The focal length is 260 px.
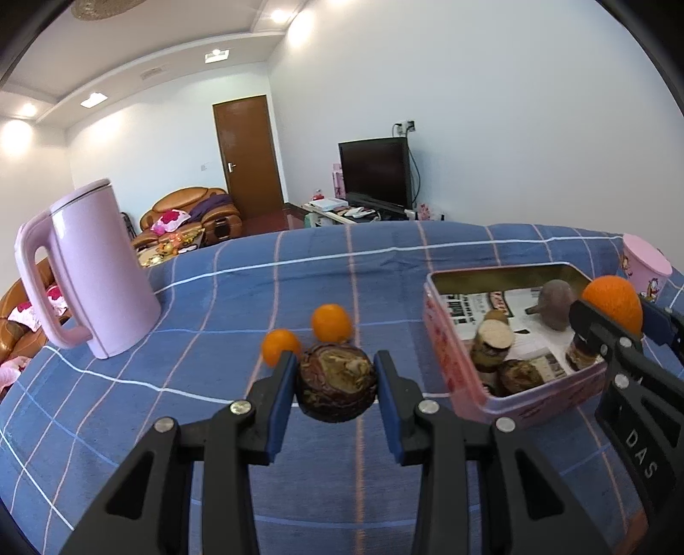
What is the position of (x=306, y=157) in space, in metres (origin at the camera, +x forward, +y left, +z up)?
(2.889, 0.343, 1.650)

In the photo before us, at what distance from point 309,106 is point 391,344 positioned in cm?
302.0

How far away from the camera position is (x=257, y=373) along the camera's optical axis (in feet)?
0.70

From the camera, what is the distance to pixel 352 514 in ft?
0.35

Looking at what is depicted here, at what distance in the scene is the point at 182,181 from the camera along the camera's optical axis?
128.59 inches

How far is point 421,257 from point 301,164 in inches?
130.62

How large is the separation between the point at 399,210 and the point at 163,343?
1464 mm

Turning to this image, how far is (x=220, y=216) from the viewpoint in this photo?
287.5 cm

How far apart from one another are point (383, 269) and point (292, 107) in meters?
3.48

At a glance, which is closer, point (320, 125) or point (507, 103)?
point (507, 103)

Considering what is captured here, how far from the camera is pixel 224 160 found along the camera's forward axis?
11.329ft

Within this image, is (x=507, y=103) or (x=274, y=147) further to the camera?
(x=274, y=147)

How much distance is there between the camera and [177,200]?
119.90 inches

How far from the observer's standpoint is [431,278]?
233 mm

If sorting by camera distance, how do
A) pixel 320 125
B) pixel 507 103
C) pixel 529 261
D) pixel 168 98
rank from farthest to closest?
pixel 168 98
pixel 320 125
pixel 507 103
pixel 529 261

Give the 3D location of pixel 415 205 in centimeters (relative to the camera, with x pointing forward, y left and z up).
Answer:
(157.3, -52.6, 55.8)

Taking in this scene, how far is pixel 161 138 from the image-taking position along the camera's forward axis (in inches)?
110.93

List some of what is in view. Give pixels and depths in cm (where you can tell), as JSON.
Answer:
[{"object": "blue checked tablecloth", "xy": [139, 405], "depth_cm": 17.8}, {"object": "pink kettle", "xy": [92, 273]}, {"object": "open tin", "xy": [444, 342], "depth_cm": 18.2}]
